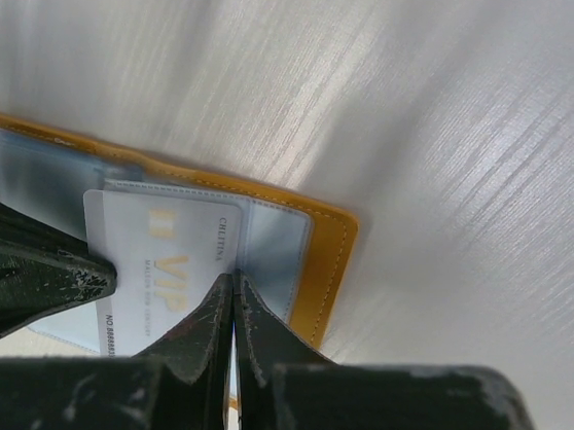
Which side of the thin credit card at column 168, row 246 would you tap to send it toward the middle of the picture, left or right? left
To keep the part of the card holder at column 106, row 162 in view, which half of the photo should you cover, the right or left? right
